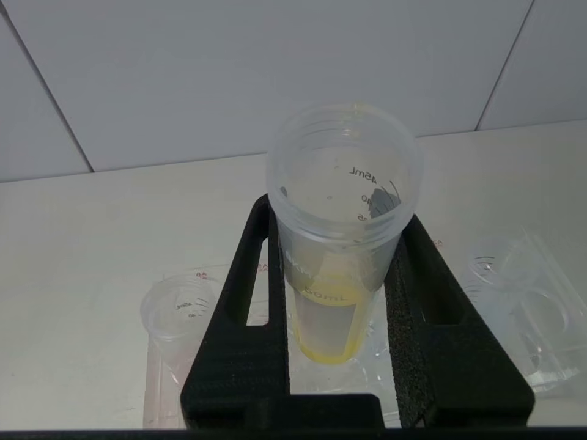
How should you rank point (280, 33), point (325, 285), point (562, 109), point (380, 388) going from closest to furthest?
point (325, 285) → point (380, 388) → point (280, 33) → point (562, 109)

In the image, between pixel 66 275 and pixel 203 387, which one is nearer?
pixel 203 387

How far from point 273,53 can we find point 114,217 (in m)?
0.199

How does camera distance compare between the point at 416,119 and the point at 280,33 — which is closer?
the point at 280,33

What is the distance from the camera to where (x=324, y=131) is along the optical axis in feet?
0.360

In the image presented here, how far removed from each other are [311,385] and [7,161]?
334mm

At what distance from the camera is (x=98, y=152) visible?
0.369m

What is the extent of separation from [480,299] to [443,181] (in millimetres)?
124

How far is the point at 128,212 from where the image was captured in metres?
0.357

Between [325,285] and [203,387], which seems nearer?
[203,387]

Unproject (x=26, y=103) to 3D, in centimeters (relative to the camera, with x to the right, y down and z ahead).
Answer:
(-21.7, -9.5, 32.0)

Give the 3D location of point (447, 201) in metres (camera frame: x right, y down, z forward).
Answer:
(0.142, -0.017, 0.363)

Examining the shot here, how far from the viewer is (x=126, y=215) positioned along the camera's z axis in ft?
1.164

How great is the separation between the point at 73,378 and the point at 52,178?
20.5 cm

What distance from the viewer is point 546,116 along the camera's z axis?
424 mm

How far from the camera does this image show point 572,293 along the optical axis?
1.001ft

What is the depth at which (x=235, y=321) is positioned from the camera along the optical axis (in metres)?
0.083

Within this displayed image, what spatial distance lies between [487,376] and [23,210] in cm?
40.4

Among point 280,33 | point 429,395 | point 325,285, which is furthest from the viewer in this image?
point 280,33

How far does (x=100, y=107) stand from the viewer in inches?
13.12

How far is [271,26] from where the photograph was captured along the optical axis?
30.4cm

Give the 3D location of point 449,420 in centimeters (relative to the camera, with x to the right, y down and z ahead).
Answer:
(2.5, 3.3, 6.4)

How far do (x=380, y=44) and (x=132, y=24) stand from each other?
195 millimetres
